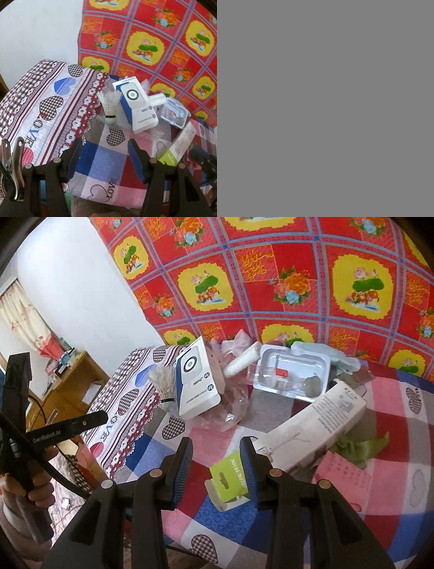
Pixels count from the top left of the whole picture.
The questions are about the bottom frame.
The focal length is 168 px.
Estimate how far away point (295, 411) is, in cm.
23.1
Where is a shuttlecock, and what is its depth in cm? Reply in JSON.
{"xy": [162, 382], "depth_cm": 29.7}
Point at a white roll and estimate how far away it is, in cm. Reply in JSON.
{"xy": [244, 360], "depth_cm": 26.3}
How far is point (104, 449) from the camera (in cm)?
32.6
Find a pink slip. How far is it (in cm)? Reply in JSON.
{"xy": [344, 471], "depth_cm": 13.0}
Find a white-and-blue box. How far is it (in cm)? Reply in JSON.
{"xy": [195, 385], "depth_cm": 26.0}
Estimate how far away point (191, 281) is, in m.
0.273
